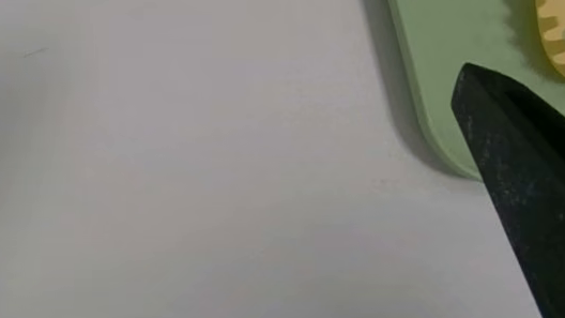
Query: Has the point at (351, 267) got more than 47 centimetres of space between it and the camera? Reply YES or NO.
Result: NO.
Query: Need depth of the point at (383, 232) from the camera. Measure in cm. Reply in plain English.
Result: The camera sees the point at (383, 232) at a depth of 29.6 centimetres.
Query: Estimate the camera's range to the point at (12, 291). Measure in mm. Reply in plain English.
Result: The point at (12, 291) sits 259 millimetres from the camera.
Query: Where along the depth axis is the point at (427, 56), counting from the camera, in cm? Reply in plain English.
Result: From where the picture was taken, the point at (427, 56) is about 30.2 centimetres away.
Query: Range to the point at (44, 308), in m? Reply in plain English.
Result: In camera coordinates, the point at (44, 308) has a depth of 0.262 metres.
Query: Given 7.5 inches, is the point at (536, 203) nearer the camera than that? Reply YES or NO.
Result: YES.
